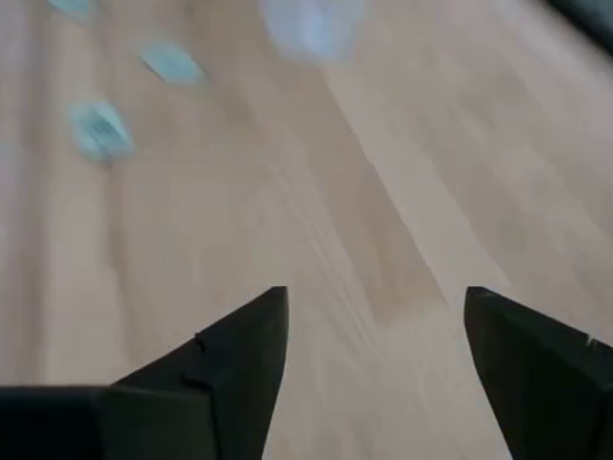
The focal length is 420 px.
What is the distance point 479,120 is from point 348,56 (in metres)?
0.144

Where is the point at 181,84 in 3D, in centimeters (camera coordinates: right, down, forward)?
(-11.1, -13.0, 37.9)

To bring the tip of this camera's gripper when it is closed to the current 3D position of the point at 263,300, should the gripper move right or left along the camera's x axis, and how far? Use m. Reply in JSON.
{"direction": "left", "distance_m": 0.028}

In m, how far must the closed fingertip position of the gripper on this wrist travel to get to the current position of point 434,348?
0.157

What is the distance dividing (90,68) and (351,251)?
0.300 m

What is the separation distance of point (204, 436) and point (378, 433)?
0.187 m

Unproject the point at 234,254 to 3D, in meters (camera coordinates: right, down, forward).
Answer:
(-0.047, 0.017, 0.279)

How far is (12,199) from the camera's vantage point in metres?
0.304

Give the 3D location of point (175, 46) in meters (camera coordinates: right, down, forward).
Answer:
(-0.127, -0.179, 0.411)

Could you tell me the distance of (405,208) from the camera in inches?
11.90

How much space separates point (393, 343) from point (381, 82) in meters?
0.251

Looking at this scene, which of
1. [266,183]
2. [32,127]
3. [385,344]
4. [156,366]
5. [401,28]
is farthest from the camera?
[401,28]

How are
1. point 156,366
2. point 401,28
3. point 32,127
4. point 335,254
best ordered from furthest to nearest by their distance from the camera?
point 401,28 > point 32,127 > point 335,254 > point 156,366

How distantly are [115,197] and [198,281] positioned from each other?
96 millimetres

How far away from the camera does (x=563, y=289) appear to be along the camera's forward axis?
0.265 m

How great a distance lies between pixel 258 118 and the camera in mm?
355

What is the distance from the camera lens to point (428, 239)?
287 mm

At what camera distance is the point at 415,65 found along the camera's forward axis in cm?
40.0

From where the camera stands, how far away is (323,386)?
232mm

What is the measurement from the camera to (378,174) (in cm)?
32.1

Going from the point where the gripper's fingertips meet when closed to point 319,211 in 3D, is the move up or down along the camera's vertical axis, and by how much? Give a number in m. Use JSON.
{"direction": "up", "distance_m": 0.032}

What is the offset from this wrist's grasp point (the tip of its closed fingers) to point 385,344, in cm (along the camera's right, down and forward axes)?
(2.9, 5.0, 13.6)

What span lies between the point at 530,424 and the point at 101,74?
42.4 cm

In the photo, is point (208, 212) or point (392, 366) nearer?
point (392, 366)

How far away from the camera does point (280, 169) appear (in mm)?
323

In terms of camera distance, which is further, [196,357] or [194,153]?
[194,153]

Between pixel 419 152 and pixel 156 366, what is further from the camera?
pixel 419 152
